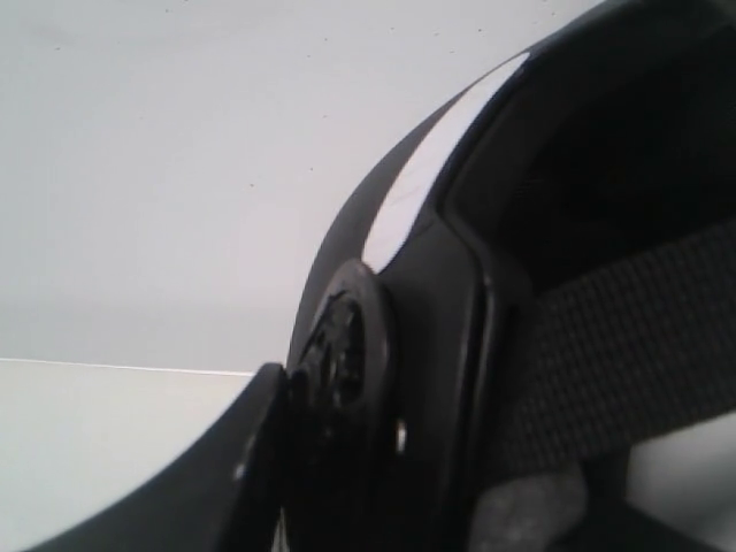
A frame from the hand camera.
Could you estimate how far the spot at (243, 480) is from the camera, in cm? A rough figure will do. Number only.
8
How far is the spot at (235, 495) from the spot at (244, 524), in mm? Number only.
5
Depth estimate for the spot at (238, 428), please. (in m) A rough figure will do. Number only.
0.09
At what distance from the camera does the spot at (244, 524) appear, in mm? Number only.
72
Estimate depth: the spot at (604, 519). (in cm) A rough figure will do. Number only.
7
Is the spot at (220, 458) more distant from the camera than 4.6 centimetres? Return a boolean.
true
